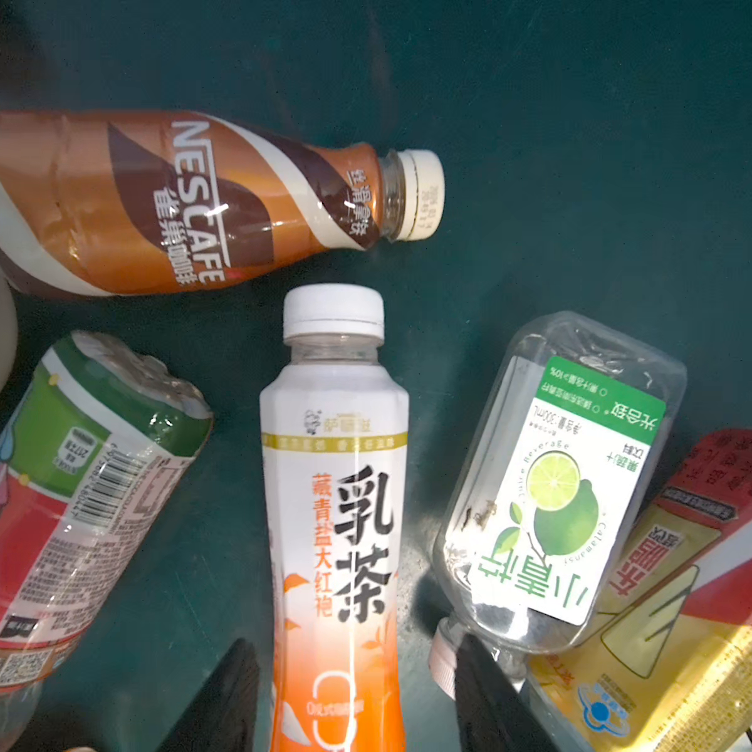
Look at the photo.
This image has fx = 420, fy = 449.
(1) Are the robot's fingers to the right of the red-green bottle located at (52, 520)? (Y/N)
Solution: Y.
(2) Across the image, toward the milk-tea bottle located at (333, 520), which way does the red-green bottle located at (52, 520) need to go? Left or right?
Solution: Right.
